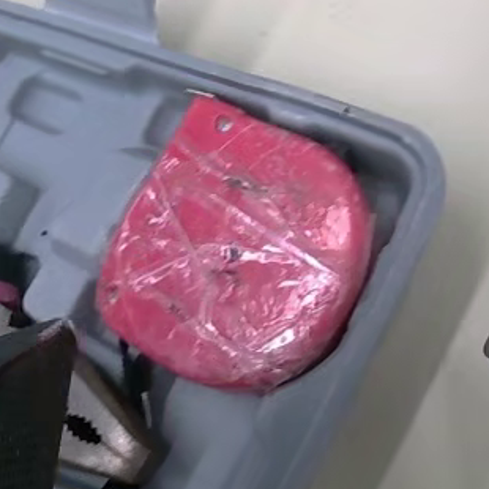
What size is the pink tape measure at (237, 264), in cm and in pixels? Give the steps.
True size ≈ 5.6 cm
Edge pixels: (179, 376), (304, 137)
Apparent size = √((304 − 179)² + (376 − 137)²) = 270 px
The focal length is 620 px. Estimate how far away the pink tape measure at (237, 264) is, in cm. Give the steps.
Distance = focal length × true size / apparent size = 620 × 5.6 / 270 = 12.9 cm
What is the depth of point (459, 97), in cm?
14.1
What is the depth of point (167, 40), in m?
0.18
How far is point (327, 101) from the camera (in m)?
0.13
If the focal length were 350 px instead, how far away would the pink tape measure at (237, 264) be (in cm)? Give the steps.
Distance = focal length × true size / apparent size = 350 × 5.6 / 270 = 7.3 cm
